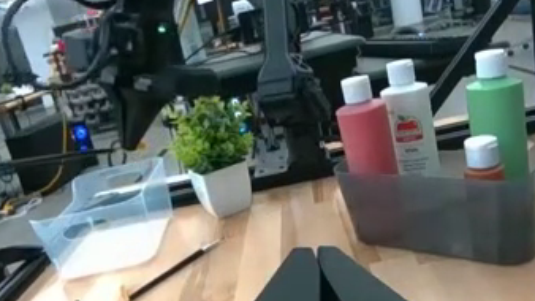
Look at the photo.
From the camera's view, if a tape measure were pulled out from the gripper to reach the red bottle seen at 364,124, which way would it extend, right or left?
right
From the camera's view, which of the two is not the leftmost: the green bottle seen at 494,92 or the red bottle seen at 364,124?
the green bottle
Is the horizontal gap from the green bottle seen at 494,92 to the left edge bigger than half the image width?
yes
